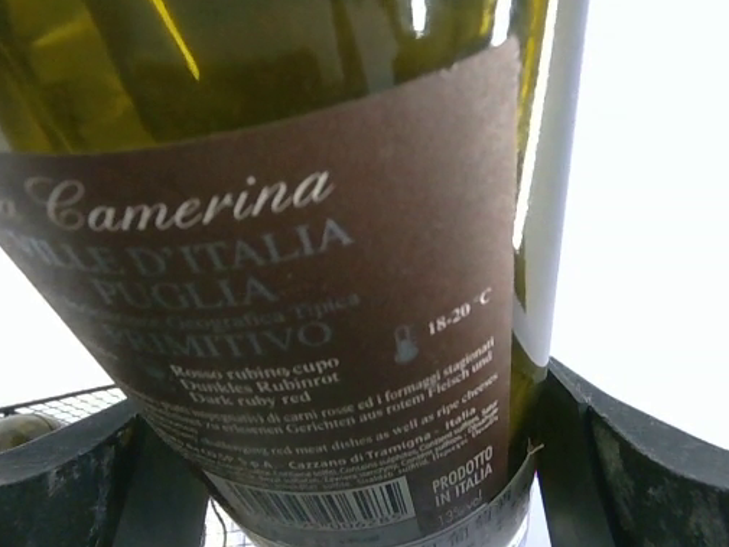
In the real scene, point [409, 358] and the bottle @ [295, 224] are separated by 2.3 centimeters, point to point.
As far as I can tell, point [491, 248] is 6.1 centimeters from the camera.
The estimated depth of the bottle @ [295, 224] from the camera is 5.0 centimeters.
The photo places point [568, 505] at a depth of 9.9 centimeters.
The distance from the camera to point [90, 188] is 5.0 centimeters.
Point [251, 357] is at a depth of 6.2 centimeters.
